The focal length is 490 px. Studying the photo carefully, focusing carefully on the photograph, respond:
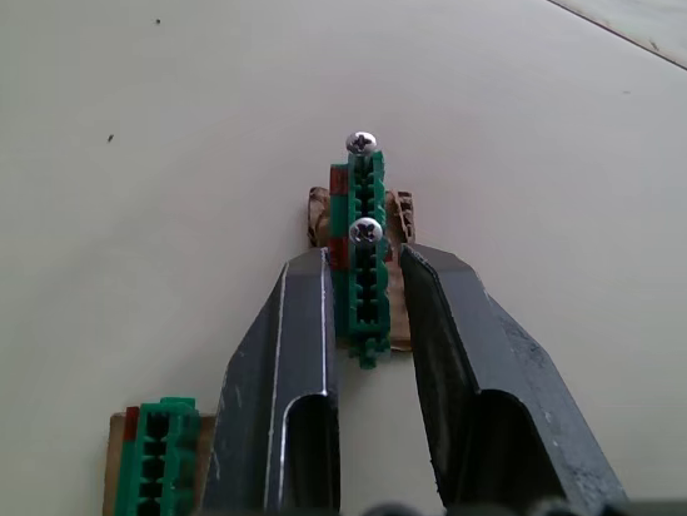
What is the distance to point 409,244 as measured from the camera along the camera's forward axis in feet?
0.36

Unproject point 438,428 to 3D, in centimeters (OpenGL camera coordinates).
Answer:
(1.4, -2.5, -7.3)

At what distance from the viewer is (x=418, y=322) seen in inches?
3.65

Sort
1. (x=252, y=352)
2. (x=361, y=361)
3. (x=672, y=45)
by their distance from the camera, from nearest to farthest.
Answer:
(x=252, y=352)
(x=361, y=361)
(x=672, y=45)

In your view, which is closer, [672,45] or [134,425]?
[134,425]

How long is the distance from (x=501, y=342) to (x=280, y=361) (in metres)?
0.03

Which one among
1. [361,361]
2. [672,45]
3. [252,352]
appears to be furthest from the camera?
[672,45]

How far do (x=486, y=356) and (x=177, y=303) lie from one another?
7.0 cm

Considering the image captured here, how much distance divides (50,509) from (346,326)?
0.07 metres

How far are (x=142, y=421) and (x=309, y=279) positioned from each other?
0.134 feet

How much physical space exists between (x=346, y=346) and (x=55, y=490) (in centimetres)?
6.3

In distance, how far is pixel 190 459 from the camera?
0.09 m

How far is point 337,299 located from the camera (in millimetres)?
102

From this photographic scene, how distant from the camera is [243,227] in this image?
0.12m

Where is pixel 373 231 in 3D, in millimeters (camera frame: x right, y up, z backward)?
(6, 6, -104)

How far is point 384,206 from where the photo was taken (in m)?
0.11

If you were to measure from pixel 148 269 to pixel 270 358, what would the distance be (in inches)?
2.22

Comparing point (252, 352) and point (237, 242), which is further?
point (237, 242)

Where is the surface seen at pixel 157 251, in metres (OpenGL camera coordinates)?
(-0.044, 0.002, -0.113)

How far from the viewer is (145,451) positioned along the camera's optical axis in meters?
0.09

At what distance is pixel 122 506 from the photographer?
3.40 inches

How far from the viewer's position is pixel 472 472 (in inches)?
2.69
